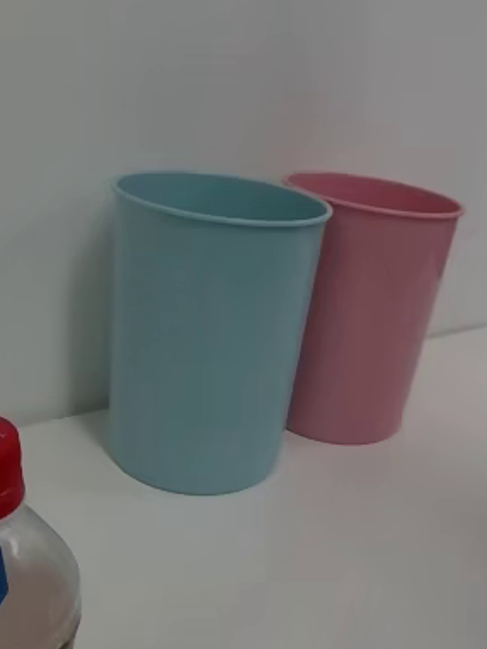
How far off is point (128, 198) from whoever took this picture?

approximately 47.0 cm

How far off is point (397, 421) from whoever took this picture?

approximately 65.6 cm

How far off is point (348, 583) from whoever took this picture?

approximately 45.0 cm

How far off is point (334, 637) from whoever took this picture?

approximately 40.3 cm

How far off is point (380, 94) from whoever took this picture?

approximately 67.9 cm

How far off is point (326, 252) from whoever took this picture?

approximately 57.4 cm

